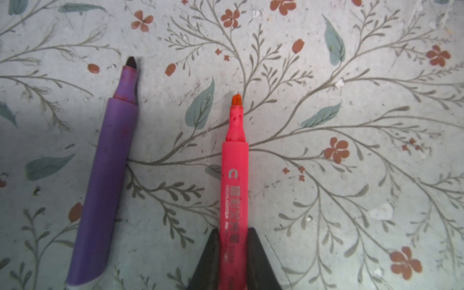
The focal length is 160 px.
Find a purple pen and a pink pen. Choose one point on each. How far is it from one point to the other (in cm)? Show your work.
Purple pen: pixel (90, 252), depth ≈ 8.7 cm
Pink pen: pixel (234, 170), depth ≈ 8.8 cm
Difference across the image ≈ 8.7 cm
Depth difference = 8.8 - 8.7 = 0.1 cm
Distance = sqrt(difference across the image^2 + depth difference^2) = sqrt(8.7^2 + 0.1^2) = 8.7 cm
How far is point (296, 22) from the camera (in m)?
0.106
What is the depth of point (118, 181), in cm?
9.4
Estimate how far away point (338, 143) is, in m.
0.102
